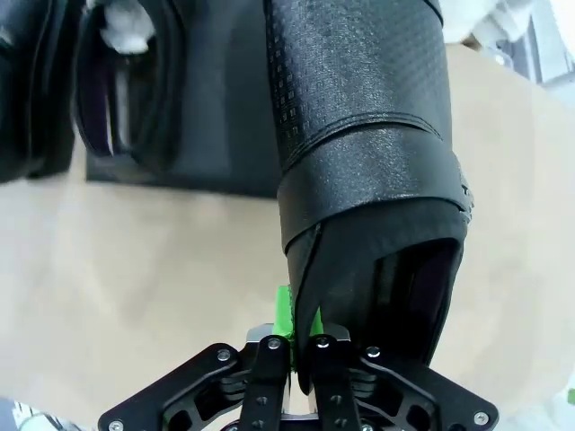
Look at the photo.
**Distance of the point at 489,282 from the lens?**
Around 39.4 cm.

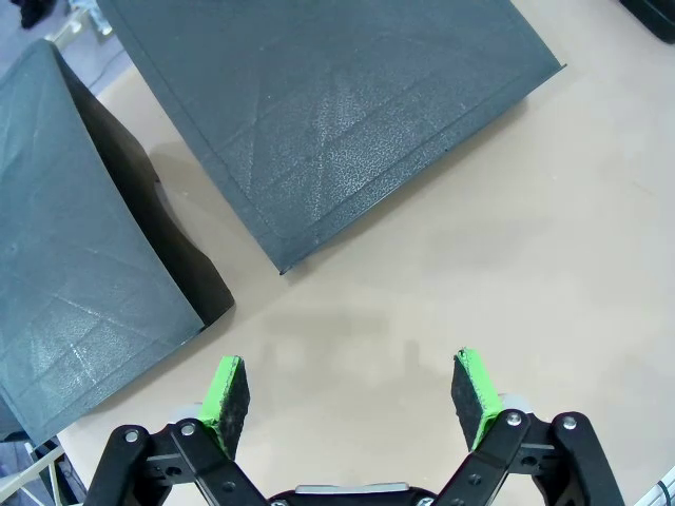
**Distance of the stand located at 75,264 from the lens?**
Around 19.5 cm.

